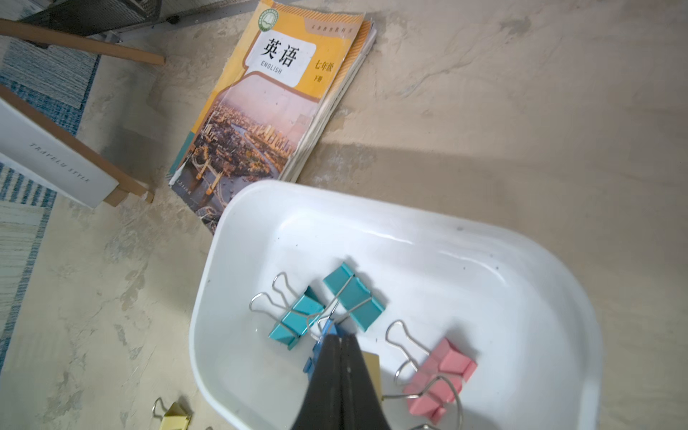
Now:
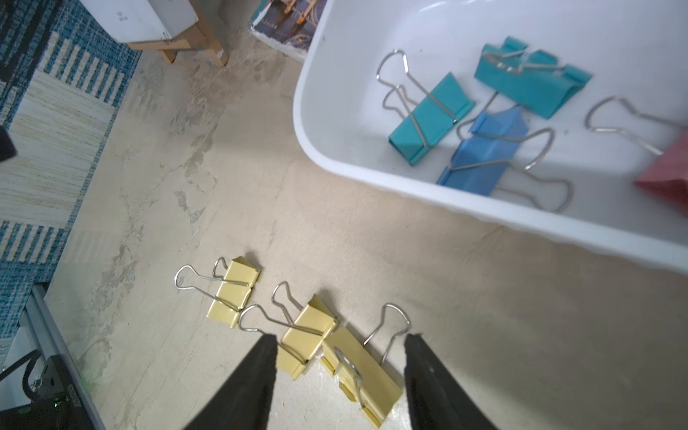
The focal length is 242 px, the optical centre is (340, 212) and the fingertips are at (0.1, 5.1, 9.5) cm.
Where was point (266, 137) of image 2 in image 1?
[190, 289]
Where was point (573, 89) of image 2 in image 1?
[379, 311]
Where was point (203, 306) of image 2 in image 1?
out of view
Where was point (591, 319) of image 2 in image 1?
out of view
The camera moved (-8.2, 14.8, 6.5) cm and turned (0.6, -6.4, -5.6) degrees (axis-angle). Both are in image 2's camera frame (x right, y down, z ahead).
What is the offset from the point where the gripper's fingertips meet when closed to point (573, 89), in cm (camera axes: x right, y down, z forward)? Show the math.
Same point in image 1: (379, 311)
Lens distortion: small
Corrected for the turn = (379, 311) rotated by (-0.6, 6.4, 5.6) degrees = (397, 321)
Shift in y = 321 - 89 = 232 px
Pixels from centre = 321 - 212 = 109 px
Depth = (focal length * move down - pixels from centre * move ahead) / shift = (242 * 14.8 - 109 * 6.5) / 232 = (3581.6 - 708.5) / 232 = 2873.1 / 232 = 12.4 cm
Right of the camera: about 12.0 cm
Down from the camera: about -5.9 cm
Offset = (right, down, depth) - fingertips = (12.0, -5.9, 12.4) - (0.1, 5.1, 9.5) = (11.9, -11.0, 2.9) cm
Would the fingertips close on that exact spot? no
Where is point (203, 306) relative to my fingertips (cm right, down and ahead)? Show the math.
Same point in image 1: out of view, so can't triangulate
Estimated depth: about 24.3 cm
Right of the camera: about -13.8 cm
Down from the camera: about 8.8 cm
Offset = (right, down, depth) - fingertips = (-13.8, 8.8, 24.3) - (0.1, 5.1, 9.5) = (-13.9, 3.7, 14.8) cm
Would the fingertips close on that exact spot? no
